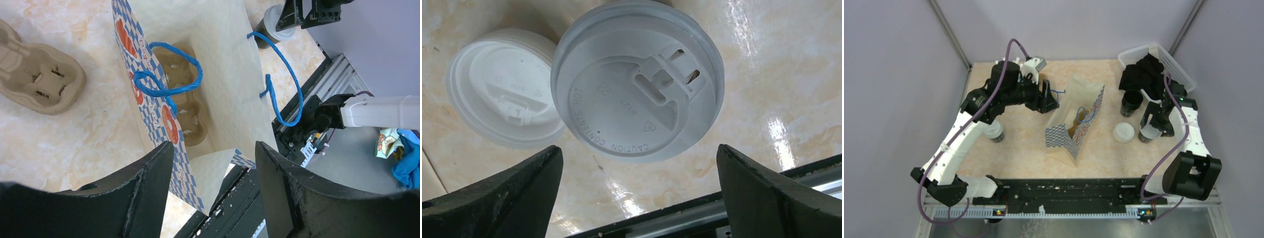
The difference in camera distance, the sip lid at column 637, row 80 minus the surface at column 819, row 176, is -0.17 m.
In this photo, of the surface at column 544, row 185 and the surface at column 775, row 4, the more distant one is the surface at column 775, row 4.
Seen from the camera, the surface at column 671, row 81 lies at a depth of 0.13 m.
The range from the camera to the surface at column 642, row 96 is 0.14 m.
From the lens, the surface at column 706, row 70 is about 0.13 m away.
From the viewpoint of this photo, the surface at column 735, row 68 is 0.23 m away.
